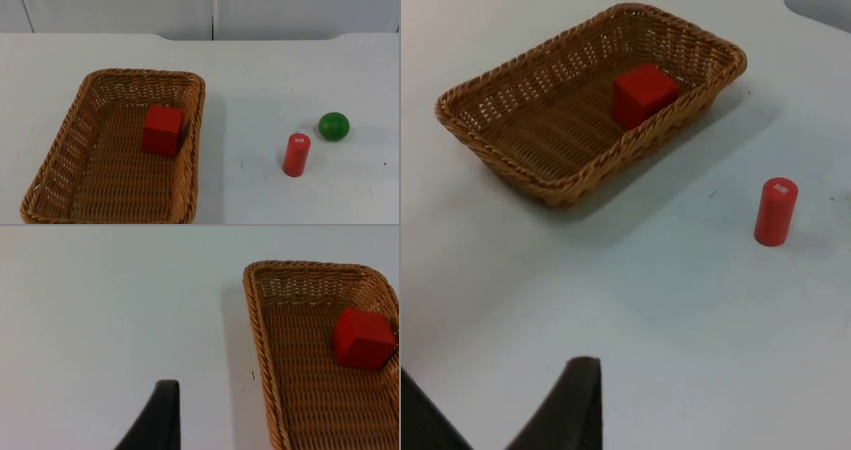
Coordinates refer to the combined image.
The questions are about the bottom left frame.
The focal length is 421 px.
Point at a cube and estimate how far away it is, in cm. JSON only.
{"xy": [364, 337], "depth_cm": 47.2}
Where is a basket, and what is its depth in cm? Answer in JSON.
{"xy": [302, 265], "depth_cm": 56.7}
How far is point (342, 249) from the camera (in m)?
0.710
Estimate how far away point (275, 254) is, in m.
0.695
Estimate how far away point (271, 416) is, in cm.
39.8
